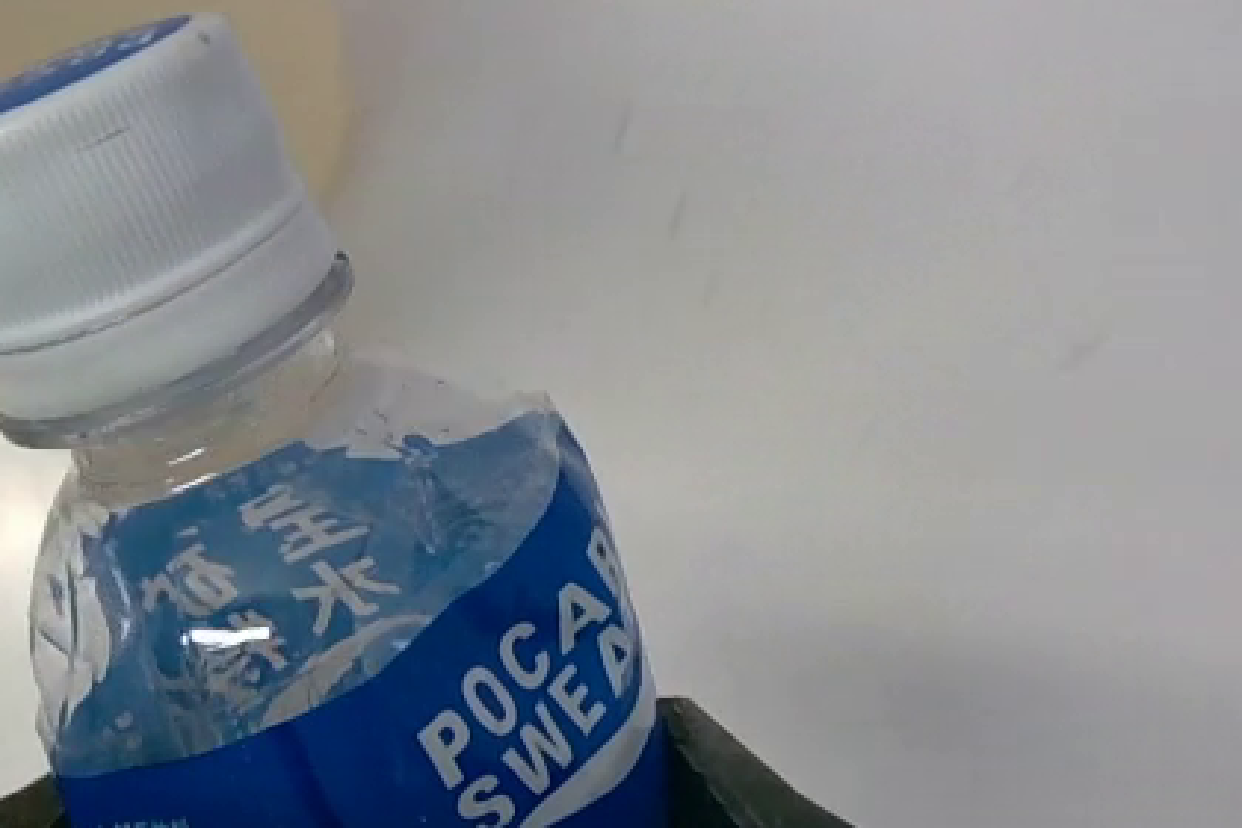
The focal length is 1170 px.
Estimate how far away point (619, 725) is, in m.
0.107
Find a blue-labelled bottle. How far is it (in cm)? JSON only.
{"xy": [347, 681], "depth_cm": 9.1}
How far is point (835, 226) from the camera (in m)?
0.420
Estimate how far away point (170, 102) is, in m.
0.091
